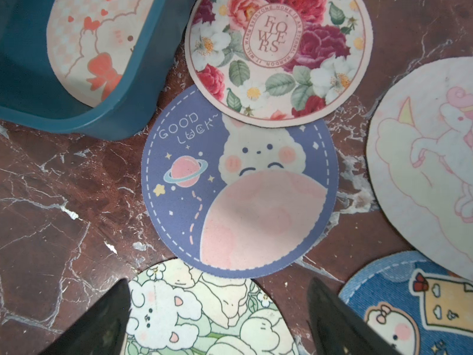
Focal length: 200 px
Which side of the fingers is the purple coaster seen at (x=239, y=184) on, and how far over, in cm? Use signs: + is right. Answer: 1.9
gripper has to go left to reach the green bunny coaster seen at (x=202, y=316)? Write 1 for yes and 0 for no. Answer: 1
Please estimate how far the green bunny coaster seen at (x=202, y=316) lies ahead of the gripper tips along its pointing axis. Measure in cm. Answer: 3.9
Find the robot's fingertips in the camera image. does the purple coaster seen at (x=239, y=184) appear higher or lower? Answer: higher
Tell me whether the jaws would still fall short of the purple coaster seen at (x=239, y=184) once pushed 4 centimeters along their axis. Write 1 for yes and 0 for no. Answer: 1
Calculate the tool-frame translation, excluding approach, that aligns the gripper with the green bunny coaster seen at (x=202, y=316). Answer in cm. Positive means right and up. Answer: -1.3, -8.9
